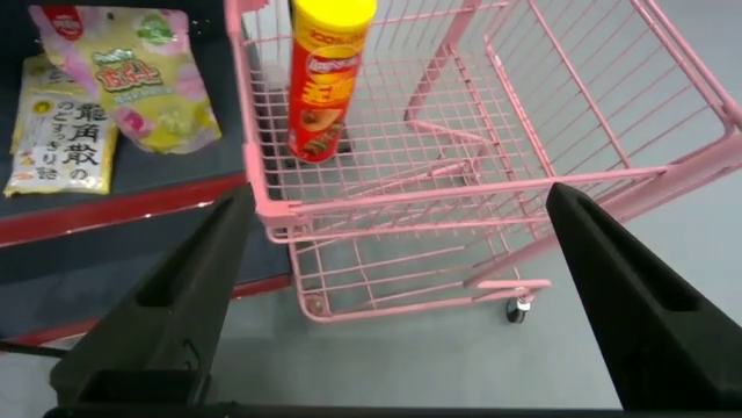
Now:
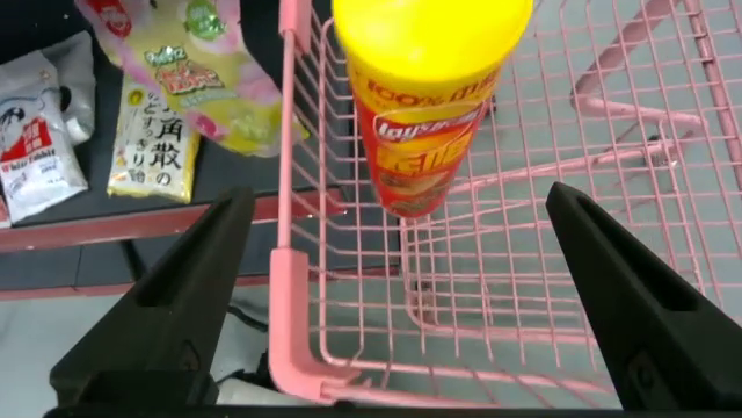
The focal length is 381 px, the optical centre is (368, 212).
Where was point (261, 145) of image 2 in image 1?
[182, 140]
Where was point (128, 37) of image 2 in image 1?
[77, 40]
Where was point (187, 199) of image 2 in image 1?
[104, 191]
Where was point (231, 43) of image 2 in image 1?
[177, 47]
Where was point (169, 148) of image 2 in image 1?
[85, 148]
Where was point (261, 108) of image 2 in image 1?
[189, 104]
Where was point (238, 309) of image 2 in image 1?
hidden
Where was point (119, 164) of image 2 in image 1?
[25, 164]
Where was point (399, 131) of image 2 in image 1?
[321, 64]
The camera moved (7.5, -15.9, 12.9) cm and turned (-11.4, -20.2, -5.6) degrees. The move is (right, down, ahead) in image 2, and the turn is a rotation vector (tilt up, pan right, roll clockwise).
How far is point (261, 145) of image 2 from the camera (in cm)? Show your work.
Match in image 1: (182, 140)
Lens distortion: small
Corrected for the turn = (182, 140) rotated by (11.4, 20.2, 5.6) degrees = (334, 57)
Parallax in y = 57 - 145 = -88 px
Pixels from centre = 57 - 212 = -155 px
Depth = (focal length · move down - pixels from centre · move ahead) / parallax = (381 · (-15.9) - (-155) · 12.9) / (-88) = (-6057.9 - (-1999.5)) / (-88) = -4058.4 / (-88) = 46.1 cm
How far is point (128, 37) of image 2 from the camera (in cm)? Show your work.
Match in image 1: (77, 40)
Lens distortion: small
Corrected for the turn = (77, 40) rotated by (11.4, 20.2, 5.6) degrees = (250, -41)
Parallax in x = 250 - 128 = 122 px
Pixels from centre = 250 - 368 = -118 px
Depth = (focal length · move right - pixels from centre · move ahead) / parallax = (381 · 7.5 - (-118) · 12.9) / 122 = (2857.5 - (-1522.2)) / 122 = 4379.7 / 122 = 35.9 cm
